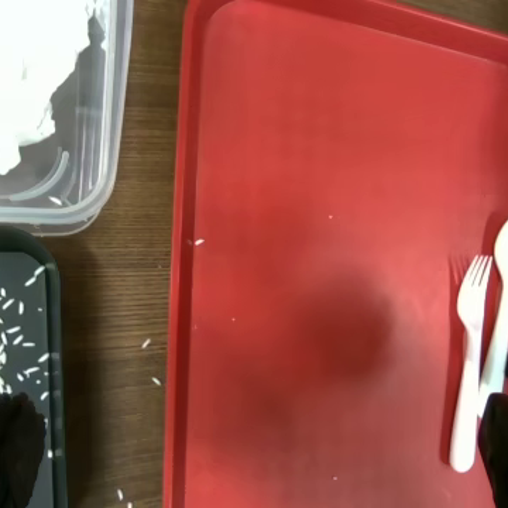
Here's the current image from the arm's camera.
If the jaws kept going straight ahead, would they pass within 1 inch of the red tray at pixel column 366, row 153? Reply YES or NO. NO
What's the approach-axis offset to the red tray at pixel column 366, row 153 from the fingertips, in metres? 0.243 metres
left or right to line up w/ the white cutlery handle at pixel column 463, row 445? right
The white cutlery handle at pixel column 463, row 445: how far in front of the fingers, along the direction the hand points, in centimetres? 16.5 centimetres
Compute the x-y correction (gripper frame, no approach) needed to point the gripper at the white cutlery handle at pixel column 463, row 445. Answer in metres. right: 0.147 metres; down: 0.196 metres
